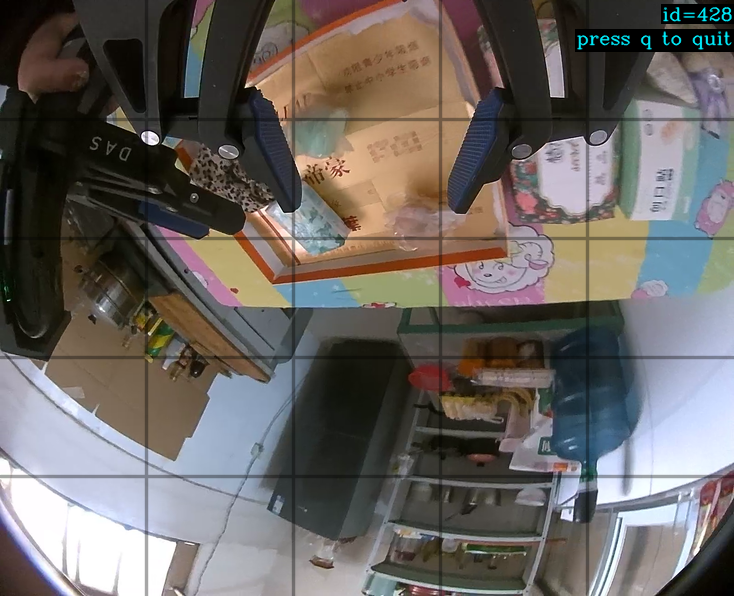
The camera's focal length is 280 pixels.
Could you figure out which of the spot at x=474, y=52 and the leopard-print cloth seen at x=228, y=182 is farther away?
leopard-print cloth seen at x=228, y=182
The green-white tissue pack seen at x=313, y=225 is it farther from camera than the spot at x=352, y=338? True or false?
False
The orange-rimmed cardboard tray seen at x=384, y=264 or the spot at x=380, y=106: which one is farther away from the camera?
orange-rimmed cardboard tray seen at x=384, y=264
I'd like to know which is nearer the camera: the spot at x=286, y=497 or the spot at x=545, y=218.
spot at x=545, y=218
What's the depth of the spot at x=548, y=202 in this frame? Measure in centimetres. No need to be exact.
16
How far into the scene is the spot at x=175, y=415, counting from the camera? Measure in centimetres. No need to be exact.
114
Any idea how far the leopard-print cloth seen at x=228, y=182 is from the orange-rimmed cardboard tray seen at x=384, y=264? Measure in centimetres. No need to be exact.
19
